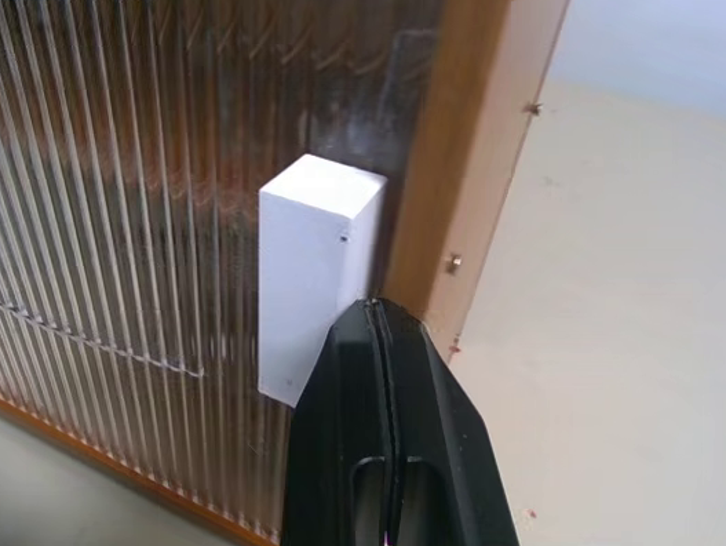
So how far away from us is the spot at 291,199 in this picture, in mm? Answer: 87 millimetres
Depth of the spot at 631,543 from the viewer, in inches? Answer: 8.7 inches
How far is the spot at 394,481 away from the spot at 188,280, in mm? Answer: 75 millimetres
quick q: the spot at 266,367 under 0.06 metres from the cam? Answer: No
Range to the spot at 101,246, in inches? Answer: 5.1 inches
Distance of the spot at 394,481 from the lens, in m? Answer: 0.069 metres
